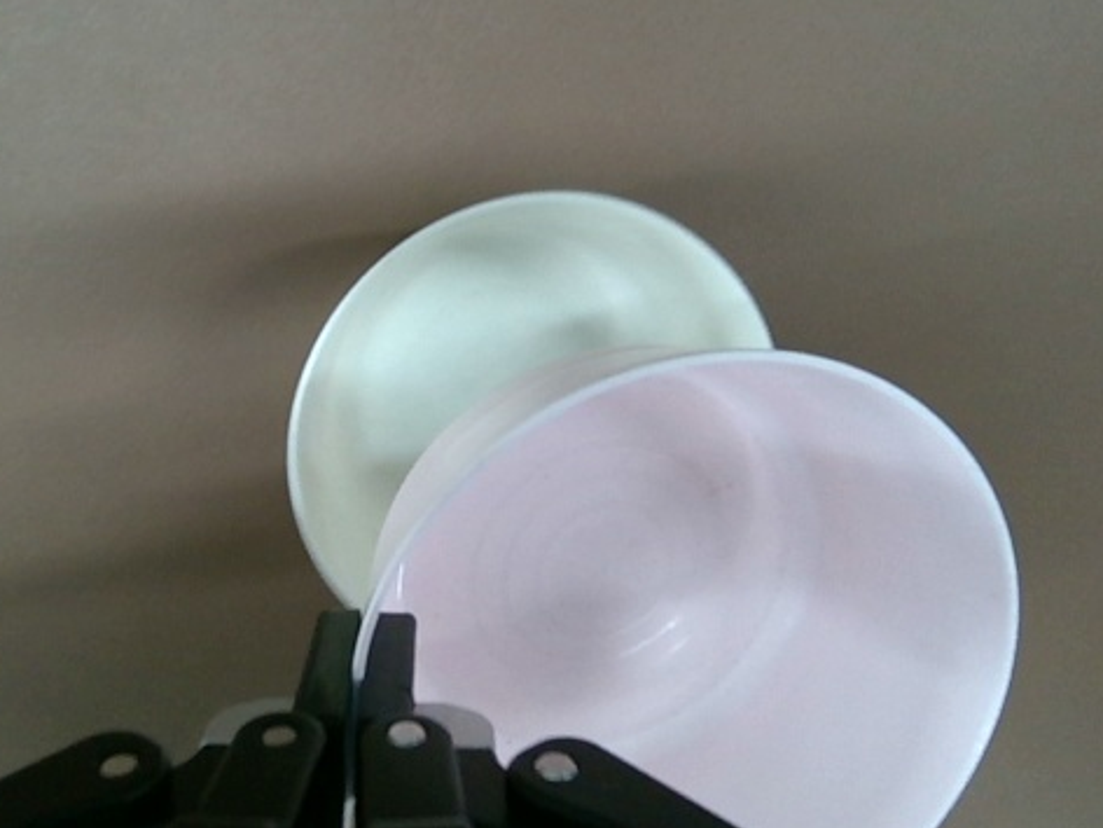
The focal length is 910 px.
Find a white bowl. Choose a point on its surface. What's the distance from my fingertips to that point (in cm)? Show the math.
Where the fingertips would meet: at (364, 666), depth ≈ 16.4 cm
White bowl: at (461, 337), depth ≈ 24.4 cm
Ahead = object depth − fingertip depth = 24.4 − 16.4 = 8.0 cm
Right of the fingertips ≈ 2.1 cm
Down from the fingertips ≈ -5.8 cm
Total distance = √(ahead² + right² + down²) = √(8.0² + 2.1² + (-5.8)²) = 10.1 cm
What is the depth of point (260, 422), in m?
0.250
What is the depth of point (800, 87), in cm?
24.9
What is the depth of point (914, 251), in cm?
26.6
